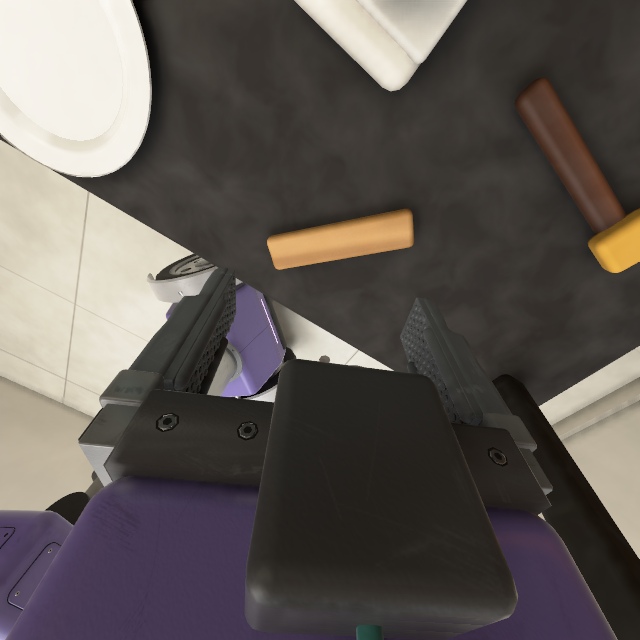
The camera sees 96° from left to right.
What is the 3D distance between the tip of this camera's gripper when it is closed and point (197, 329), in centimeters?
7.2

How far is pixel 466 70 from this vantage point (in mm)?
195

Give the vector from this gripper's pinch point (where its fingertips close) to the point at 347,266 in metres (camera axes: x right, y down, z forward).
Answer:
(0.024, -0.044, 0.121)

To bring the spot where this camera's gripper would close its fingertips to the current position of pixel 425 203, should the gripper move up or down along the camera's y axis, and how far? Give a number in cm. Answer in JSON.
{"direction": "up", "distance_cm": 8.9}

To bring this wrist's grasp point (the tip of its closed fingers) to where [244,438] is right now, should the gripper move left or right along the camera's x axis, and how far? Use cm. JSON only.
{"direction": "left", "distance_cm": 1.9}

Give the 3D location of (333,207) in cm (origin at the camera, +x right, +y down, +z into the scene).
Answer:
(1.2, -9.9, 25.2)

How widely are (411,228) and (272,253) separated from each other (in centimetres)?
12.4

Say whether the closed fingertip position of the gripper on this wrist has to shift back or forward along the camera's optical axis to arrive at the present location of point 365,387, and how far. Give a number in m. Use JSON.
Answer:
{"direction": "back", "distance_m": 0.105}

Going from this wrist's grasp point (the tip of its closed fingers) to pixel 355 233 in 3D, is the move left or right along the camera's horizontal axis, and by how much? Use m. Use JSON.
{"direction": "right", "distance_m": 0.028}

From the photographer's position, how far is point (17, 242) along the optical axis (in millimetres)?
1206

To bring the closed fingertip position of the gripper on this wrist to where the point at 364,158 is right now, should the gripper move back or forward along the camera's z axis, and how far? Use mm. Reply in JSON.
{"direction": "forward", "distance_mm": 72}

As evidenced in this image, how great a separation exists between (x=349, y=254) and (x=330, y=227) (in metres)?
0.03

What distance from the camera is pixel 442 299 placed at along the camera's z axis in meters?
0.28

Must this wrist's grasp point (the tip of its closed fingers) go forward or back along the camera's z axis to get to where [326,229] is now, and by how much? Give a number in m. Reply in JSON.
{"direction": "forward", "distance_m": 0.092}

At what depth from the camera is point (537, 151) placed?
0.700ft

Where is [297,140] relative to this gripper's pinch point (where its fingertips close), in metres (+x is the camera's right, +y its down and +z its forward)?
(-0.020, -0.135, 0.071)

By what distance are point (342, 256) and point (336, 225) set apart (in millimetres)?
28

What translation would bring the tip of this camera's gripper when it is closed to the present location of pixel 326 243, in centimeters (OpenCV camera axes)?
(0.4, -6.0, 9.7)

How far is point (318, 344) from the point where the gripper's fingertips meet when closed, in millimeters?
1127

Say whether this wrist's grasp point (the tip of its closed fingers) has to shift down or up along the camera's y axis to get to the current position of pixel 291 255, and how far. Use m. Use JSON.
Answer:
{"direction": "up", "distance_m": 0.051}
